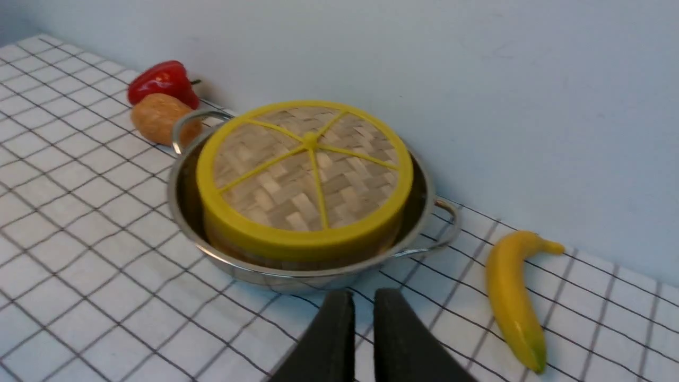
Relative to the camera, the surface at <651, 238> sits at a depth of 51.1 centimetres.
The surface at <245, 162> and the surface at <98, 182> differ in depth, and the closer of them is the surface at <245, 162>.
Along the optical axis, the surface at <248, 69> is offset behind the surface at <18, 309> by 21.7 centimetres.
In the real scene, the surface at <248, 69> and the surface at <651, 238> are separated by 53.0 centimetres, point to point.
In camera coordinates, the surface at <554, 78> has a depth of 46.6 centimetres.
